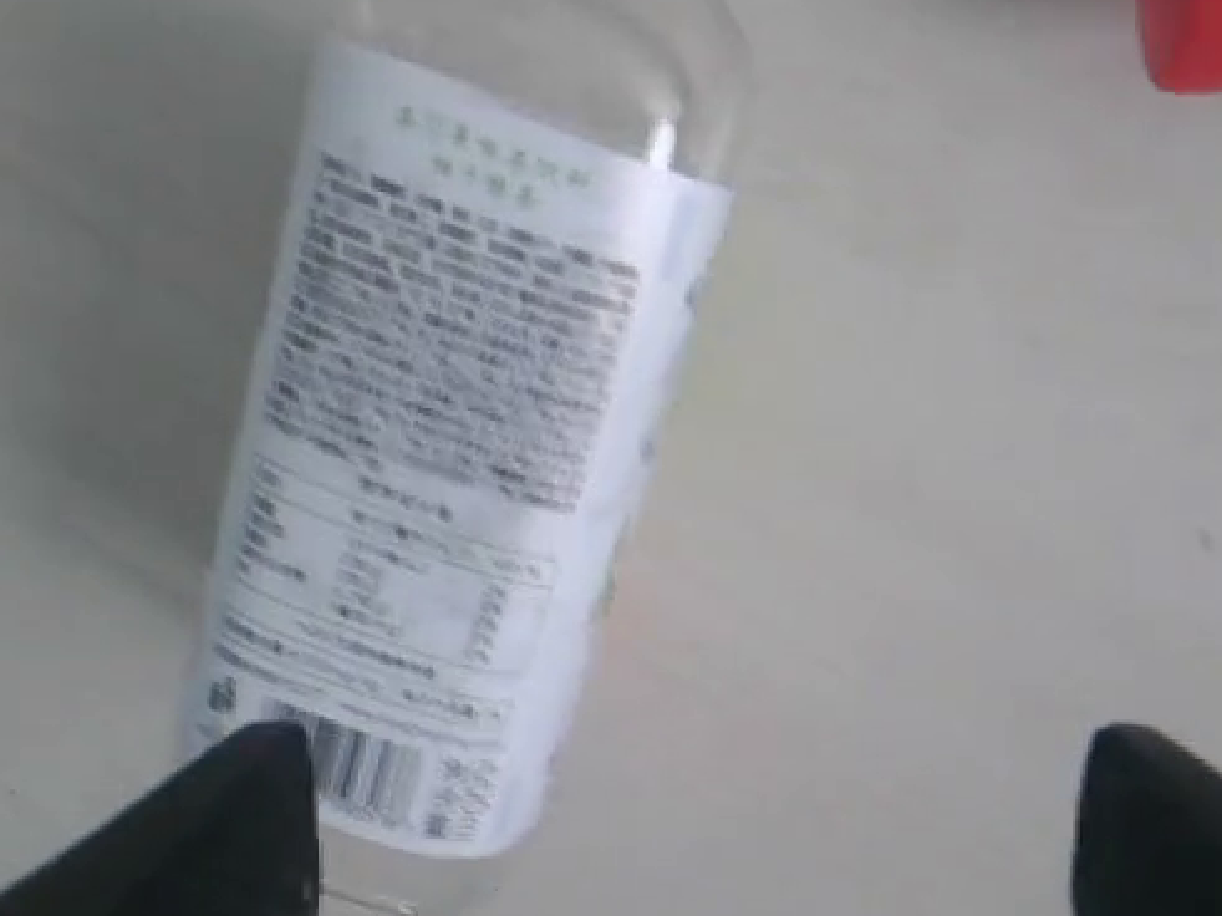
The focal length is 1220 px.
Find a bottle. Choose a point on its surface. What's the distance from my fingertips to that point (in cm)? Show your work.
Where the fingertips would meet: pixel (709, 817), depth: about 12.0 cm
Bottle: pixel (511, 197), depth: about 16.5 cm
Forward = object depth - fingertip depth = 16.5 - 12.0 = 4.5 cm
Right of the fingertips: about -2.6 cm
Down from the fingertips: about -7.1 cm
Total distance = sqrt(forward^2 + right^2 + down^2) = sqrt(4.5^2 + (-2.6)^2 + (-7.1)^2) = 8.8 cm
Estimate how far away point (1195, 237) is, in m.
0.216
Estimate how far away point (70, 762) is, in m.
0.272
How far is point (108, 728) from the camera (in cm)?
26.8
